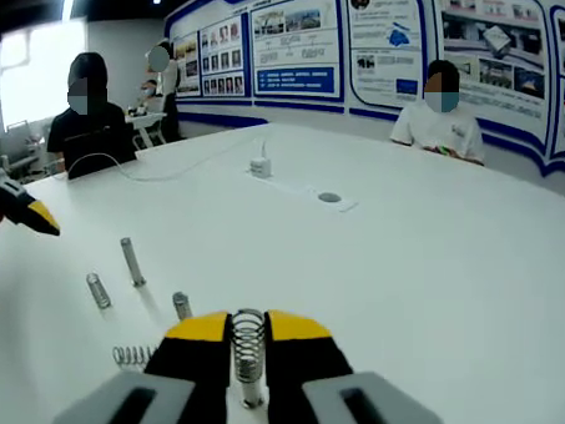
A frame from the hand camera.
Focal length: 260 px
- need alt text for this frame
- A robot gripper with yellow-marked fingers works with small metal parts on a white table.
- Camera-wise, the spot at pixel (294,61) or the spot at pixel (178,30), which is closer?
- The spot at pixel (294,61)
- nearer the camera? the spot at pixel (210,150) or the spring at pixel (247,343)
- The spring at pixel (247,343)
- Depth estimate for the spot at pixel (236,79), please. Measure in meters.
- Approximately 2.97m
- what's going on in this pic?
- A gripper is at a spring standing upright on a white table with other small metal parts nearby, while people are in the background in front of a wall of display boards.
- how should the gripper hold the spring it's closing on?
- Gently, without crushing the coils
